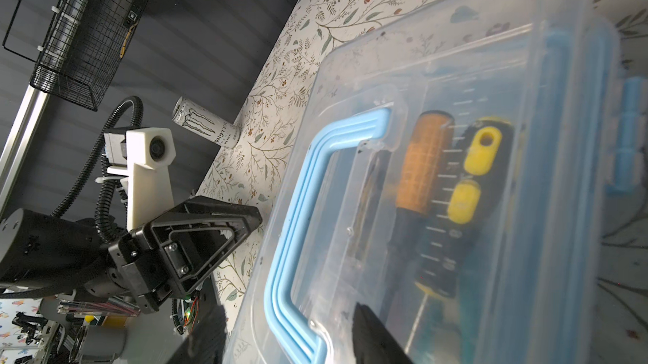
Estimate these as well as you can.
Does the direction the gripper faces take it within 2.4 cm of the flat-lying blue handle? Nope.
After going 6.9 cm forward, am I still short of the flat-lying blue handle? Yep.
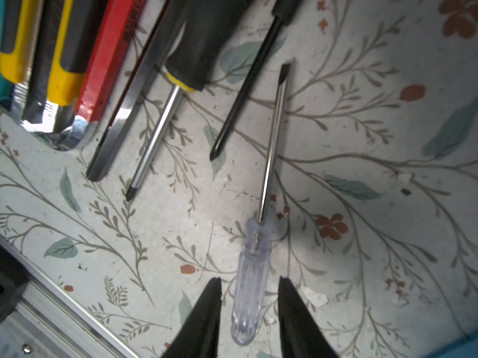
Does the direction the gripper faces take it within 4 cm of the black-and-yellow screwdriver? Nope.
After going 6 cm forward, am I still short of the black-and-yellow screwdriver? Nope.
